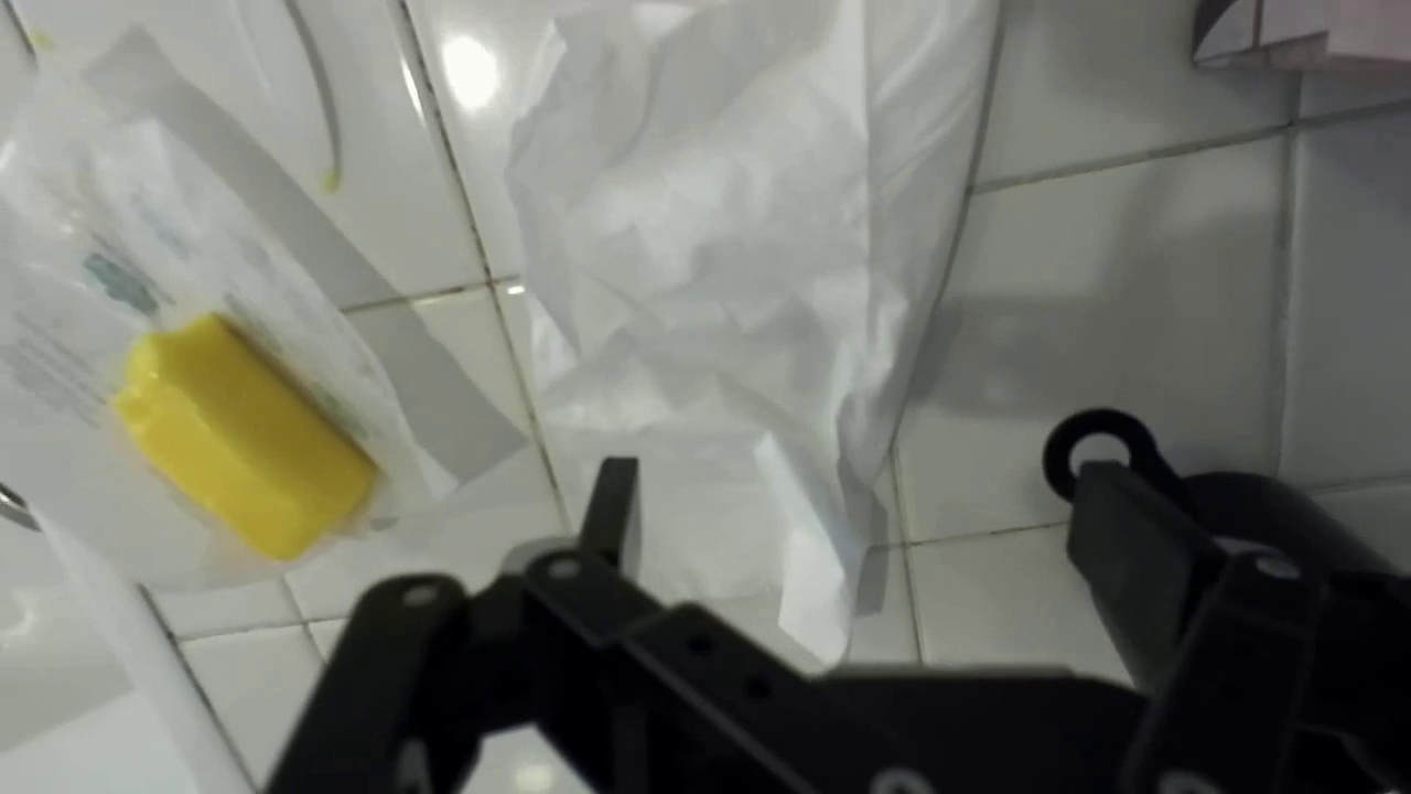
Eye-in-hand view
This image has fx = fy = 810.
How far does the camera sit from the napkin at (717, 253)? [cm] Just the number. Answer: 22.6
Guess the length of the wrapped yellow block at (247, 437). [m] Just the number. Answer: 0.077
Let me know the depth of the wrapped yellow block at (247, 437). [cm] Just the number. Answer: 24.1
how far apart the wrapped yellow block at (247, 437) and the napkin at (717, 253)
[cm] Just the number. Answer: 15.0
